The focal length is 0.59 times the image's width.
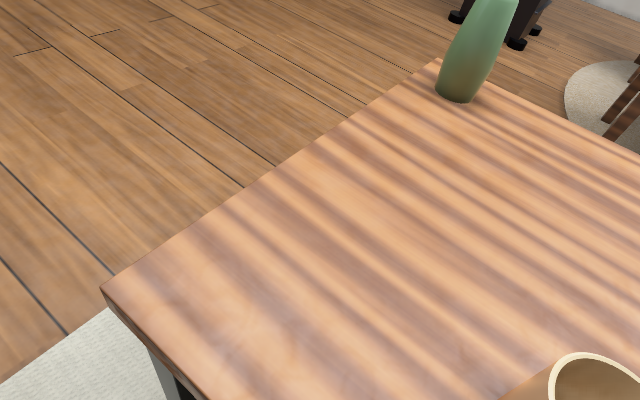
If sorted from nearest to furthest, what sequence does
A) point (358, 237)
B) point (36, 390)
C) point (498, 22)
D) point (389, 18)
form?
point (358, 237) < point (498, 22) < point (36, 390) < point (389, 18)

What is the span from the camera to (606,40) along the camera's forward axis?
2.494 metres

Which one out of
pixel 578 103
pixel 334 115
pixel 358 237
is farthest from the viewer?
pixel 578 103

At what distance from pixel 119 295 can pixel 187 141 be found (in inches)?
35.62

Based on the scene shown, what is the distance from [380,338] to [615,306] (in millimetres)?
272

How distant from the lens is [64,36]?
4.702 ft

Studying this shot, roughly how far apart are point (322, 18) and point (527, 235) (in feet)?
5.881

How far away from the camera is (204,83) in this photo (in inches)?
54.45

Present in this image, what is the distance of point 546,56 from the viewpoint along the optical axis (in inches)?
83.71

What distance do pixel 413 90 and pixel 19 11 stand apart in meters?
1.671

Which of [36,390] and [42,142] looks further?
[42,142]

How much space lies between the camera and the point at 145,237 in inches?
35.87

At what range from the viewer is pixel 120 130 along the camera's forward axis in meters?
1.143

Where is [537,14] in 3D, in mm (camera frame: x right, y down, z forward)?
(1137, -970, 2005)

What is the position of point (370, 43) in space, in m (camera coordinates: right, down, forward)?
(0.243, -0.755, 1.849)

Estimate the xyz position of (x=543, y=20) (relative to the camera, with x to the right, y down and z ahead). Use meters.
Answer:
(1.486, -1.193, 2.550)

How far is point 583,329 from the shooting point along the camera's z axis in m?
0.383

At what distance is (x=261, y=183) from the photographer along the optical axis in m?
0.443

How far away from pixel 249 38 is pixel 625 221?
1548 mm

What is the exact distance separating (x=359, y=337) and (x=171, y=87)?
4.092 ft

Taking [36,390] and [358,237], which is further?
[36,390]

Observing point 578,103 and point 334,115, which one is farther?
point 578,103

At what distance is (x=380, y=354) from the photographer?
1.082 feet
